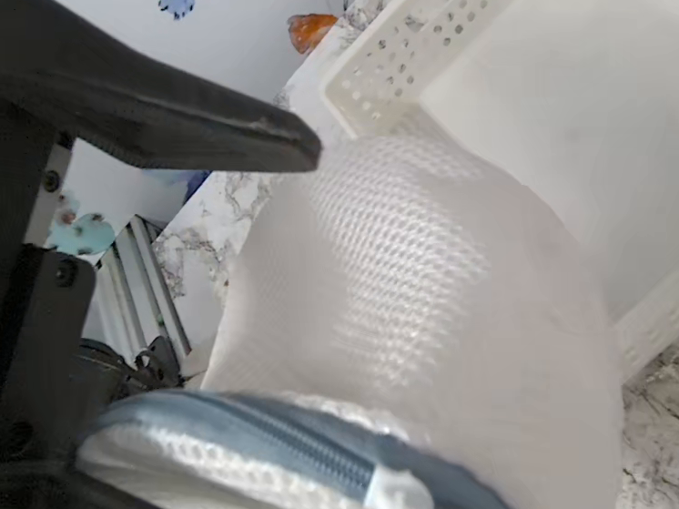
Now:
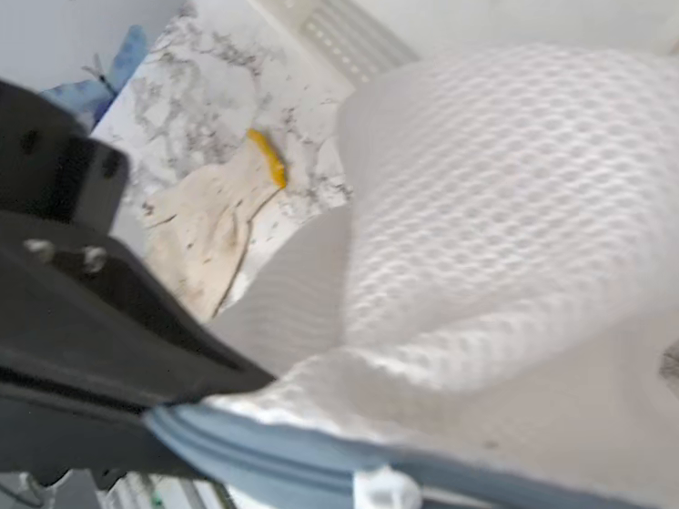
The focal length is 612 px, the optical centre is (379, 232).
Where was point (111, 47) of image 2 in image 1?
hidden
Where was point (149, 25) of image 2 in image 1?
hidden
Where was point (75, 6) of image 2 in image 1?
hidden
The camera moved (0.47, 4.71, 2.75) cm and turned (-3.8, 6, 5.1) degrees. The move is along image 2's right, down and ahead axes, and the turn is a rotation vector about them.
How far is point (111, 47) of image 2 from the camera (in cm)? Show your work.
In image 1: hidden, so can't triangulate
Depth ~ 72.0 cm
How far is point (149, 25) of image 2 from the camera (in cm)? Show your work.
In image 1: hidden, so can't triangulate
Depth ~ 73.3 cm
